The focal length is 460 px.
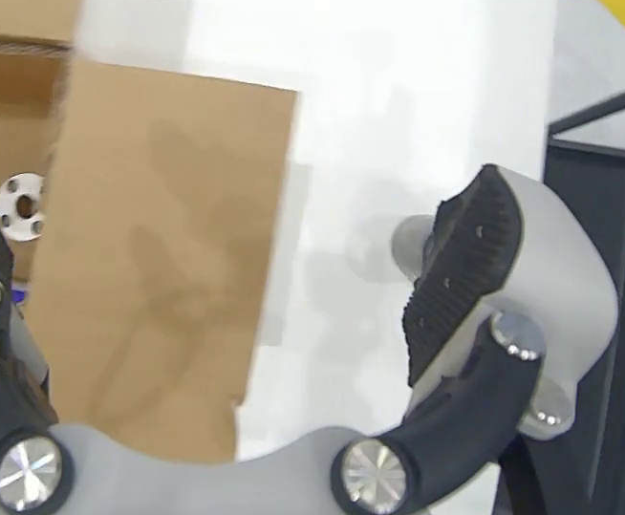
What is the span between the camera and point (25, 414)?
6.9 cm

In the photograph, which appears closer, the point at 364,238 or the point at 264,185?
the point at 264,185

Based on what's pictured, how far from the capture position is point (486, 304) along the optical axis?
0.088 metres

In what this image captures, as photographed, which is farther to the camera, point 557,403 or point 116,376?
point 116,376

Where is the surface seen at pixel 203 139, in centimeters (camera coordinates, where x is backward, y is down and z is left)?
(-21.2, -5.6, 5.3)

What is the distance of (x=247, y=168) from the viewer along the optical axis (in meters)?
0.214

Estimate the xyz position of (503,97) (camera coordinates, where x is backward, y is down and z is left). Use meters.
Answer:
(-0.376, -0.128, -0.153)

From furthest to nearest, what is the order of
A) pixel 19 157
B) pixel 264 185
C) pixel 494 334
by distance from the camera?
pixel 19 157
pixel 264 185
pixel 494 334

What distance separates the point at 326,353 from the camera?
39.6 centimetres

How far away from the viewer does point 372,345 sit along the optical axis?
397 millimetres

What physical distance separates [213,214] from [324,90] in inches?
7.96

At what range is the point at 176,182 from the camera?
0.702ft

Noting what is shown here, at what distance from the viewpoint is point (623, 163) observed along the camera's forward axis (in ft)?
3.236

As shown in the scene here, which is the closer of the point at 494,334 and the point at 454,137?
the point at 494,334

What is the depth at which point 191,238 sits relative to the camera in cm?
21.8

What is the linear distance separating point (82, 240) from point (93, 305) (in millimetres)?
33

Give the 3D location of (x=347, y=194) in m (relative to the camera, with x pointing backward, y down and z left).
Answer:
(-0.381, -0.051, -0.027)

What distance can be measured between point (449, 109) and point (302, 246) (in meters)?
0.164

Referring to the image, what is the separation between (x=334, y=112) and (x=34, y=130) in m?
0.263

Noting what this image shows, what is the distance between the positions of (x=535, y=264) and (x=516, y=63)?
353 mm

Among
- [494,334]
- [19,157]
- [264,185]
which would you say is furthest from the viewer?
[19,157]

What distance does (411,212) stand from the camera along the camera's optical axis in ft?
1.262

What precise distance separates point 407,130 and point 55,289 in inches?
11.27
